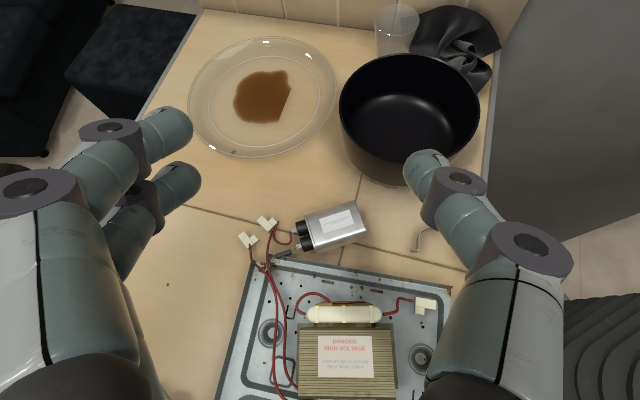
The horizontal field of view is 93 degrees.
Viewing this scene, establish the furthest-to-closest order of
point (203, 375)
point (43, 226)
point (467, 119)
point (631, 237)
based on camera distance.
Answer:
1. point (631, 237)
2. point (467, 119)
3. point (203, 375)
4. point (43, 226)

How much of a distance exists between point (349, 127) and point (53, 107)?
6.218ft

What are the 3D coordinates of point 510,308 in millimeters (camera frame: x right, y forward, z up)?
(39, 62, -22)

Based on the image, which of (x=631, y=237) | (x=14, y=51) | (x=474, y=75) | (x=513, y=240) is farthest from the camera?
(x=14, y=51)

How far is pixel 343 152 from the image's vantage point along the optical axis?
456 mm

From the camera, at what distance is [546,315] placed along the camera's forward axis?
0.063 m

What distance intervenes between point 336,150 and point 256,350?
287 millimetres

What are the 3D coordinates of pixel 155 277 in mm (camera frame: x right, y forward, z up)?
(-219, 408, -103)

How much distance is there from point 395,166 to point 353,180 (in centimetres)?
9.1

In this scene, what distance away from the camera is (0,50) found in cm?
133.7

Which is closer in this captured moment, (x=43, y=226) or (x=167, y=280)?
(x=43, y=226)

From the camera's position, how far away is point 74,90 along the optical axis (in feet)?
5.849

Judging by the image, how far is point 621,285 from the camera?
1174 millimetres

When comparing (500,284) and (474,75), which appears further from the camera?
(474,75)

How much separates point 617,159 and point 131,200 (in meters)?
0.917

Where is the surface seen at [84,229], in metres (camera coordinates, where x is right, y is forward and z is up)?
(-0.046, 0.060, -0.006)

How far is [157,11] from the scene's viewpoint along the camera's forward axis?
52.93 inches

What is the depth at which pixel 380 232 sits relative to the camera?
1.334 feet

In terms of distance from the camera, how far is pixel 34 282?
0.153ft

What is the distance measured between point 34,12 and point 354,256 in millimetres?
2006

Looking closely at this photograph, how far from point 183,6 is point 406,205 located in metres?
2.250

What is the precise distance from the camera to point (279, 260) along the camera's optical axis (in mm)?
385

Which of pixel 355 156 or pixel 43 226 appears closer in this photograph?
pixel 43 226
